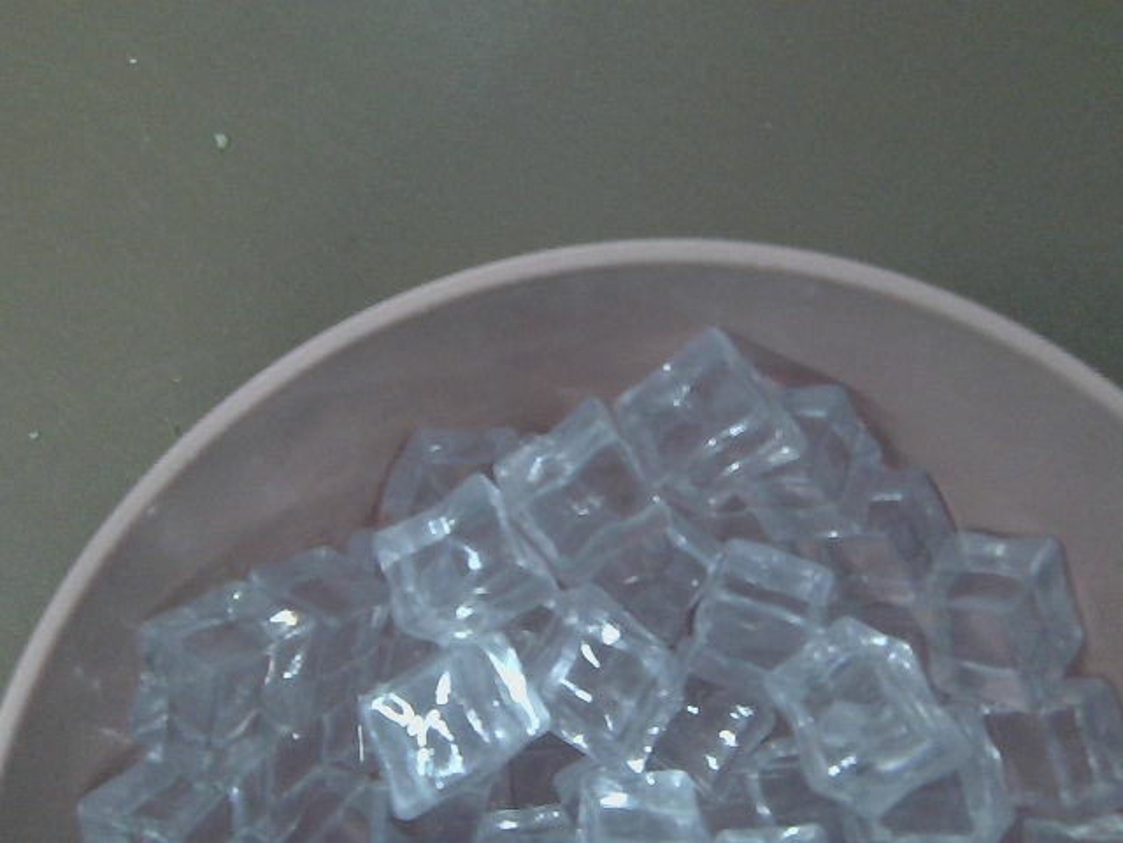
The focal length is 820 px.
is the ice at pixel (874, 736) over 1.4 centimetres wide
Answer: Yes
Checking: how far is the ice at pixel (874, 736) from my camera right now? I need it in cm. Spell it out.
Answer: Fifteen centimetres
